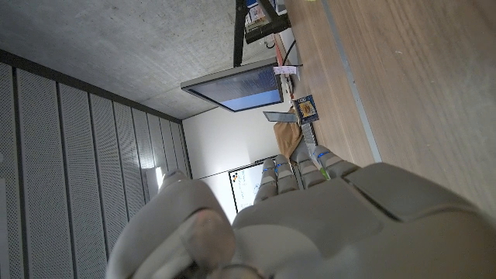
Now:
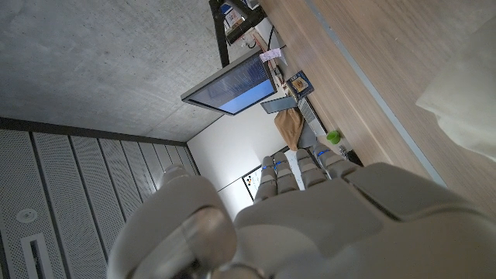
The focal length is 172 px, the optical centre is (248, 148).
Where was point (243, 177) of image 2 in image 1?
[230, 172]
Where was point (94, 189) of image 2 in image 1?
[72, 146]
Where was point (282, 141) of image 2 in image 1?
[277, 148]
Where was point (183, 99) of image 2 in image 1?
[183, 87]
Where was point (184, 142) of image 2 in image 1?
[180, 119]
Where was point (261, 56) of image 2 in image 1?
[275, 68]
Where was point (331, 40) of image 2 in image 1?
[352, 93]
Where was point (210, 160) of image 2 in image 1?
[201, 146]
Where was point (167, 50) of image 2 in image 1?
[181, 24]
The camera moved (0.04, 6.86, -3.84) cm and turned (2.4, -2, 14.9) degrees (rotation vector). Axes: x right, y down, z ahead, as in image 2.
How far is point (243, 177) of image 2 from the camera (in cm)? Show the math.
Match in image 1: (230, 172)
Lens distortion: small
Corrected for the turn = (230, 172) rotated by (-2.4, 2, -14.9) degrees = (244, 182)
Shift in y = 182 − 177 = 5 px, too small to triangulate
Estimated depth ≈ 231.4 cm
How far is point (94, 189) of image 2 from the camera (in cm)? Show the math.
Match in image 1: (72, 146)
Lens distortion: small
Corrected for the turn = (72, 146) rotated by (-2.4, 2, -14.9) degrees = (89, 196)
Shift in y = 196 − 189 = 7 px, too small to triangulate
Estimated depth ≈ 129.5 cm
